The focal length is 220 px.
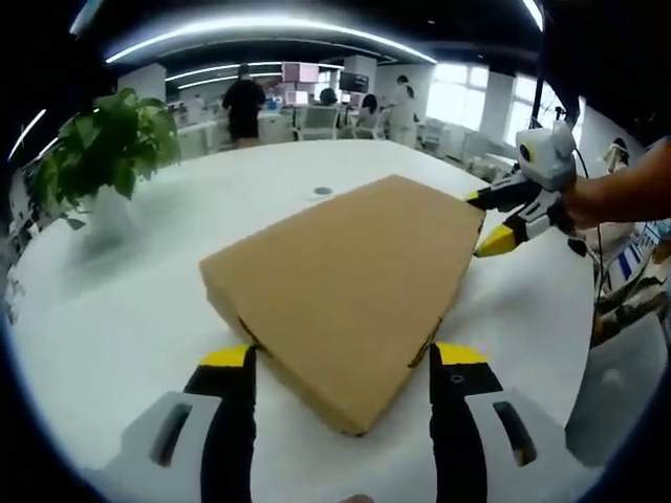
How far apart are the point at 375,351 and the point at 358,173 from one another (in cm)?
55.6

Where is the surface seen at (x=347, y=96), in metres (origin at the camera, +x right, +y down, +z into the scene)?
(0.072, -2.556, 3.070)

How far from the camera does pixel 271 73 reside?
4320 millimetres

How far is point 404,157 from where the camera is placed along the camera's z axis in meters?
0.82

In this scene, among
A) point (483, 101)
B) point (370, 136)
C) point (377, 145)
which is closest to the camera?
point (377, 145)

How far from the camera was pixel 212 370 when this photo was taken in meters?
0.08

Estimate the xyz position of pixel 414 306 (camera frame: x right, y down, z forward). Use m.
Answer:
(0.042, 0.033, 0.123)

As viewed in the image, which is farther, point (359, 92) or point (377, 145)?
point (359, 92)

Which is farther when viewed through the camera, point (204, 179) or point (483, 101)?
point (483, 101)

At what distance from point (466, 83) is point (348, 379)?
5.63 meters

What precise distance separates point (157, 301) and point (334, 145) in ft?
2.91

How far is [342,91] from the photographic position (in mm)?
2975

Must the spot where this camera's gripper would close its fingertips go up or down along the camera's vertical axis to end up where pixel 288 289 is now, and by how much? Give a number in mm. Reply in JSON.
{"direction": "up", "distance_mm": 27}

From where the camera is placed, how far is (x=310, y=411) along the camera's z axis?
0.467 feet

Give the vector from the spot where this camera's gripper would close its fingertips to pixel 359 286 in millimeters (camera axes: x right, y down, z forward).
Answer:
(12, -28, 7)

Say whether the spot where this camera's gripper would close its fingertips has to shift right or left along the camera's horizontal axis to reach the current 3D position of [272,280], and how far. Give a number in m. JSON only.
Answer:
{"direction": "left", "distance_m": 0.040}

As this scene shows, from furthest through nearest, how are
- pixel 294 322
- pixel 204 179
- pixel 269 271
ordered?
pixel 204 179
pixel 269 271
pixel 294 322

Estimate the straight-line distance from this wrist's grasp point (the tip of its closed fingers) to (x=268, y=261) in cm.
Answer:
6.5

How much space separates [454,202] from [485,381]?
9.60 inches

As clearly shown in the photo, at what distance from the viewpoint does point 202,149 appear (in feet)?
7.22

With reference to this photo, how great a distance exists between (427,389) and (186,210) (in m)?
0.51

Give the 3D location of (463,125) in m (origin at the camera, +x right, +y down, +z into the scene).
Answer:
(2.661, -2.743, 3.785)

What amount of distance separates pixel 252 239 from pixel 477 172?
2.67 meters

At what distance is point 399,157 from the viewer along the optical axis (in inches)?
31.96

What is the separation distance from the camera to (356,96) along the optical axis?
308.7 cm

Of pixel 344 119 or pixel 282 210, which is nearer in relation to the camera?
pixel 282 210

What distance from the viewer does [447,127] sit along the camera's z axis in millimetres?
4004
